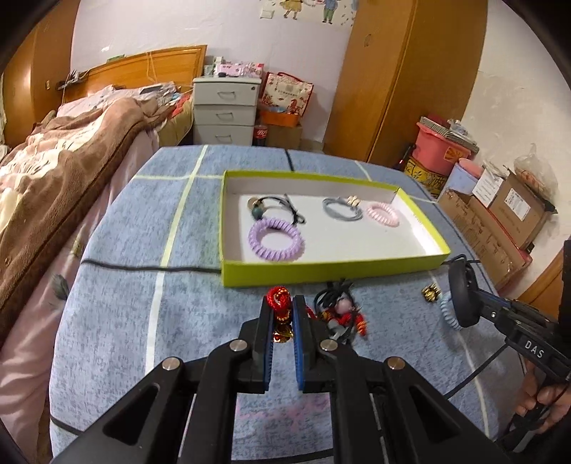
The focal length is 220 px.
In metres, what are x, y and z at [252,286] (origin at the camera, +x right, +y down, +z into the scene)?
(-0.025, 0.036, 0.188)

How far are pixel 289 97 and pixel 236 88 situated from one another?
1.587 feet

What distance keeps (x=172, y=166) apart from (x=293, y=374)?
13.18 inches

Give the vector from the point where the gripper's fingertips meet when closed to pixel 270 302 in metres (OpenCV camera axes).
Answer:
(-0.006, -0.006, -0.023)

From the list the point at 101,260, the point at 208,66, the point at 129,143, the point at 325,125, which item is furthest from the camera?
the point at 325,125

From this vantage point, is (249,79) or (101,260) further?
(249,79)

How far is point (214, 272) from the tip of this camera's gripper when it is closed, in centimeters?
8.4

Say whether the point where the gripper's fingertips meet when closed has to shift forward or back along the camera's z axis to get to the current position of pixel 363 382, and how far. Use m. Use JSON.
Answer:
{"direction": "back", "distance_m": 0.077}

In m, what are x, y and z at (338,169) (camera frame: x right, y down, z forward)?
(0.105, -0.141, 0.382)

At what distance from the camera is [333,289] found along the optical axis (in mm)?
176

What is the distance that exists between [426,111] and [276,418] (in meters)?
1.33

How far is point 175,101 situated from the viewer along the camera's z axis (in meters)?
1.01

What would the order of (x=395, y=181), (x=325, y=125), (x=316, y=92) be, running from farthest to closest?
(x=325, y=125) → (x=316, y=92) → (x=395, y=181)

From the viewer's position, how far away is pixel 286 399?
0.414ft

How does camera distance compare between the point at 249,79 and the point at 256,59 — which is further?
the point at 256,59

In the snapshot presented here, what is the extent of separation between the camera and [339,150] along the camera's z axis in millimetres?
1414

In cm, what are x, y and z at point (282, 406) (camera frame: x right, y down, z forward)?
(0.0, 11.1, 12.2)

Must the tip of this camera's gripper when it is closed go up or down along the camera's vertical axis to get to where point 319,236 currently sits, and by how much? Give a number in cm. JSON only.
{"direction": "up", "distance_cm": 4.5}

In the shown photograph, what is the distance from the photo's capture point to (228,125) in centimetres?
116.8

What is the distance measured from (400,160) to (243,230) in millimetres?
1165

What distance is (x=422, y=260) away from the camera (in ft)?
0.70

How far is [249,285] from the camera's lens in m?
0.18

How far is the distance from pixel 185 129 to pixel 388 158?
3.787 ft

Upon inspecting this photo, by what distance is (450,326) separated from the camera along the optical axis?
0.19 meters

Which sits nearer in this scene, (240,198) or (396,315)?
(396,315)

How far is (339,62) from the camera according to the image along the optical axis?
123.1 centimetres
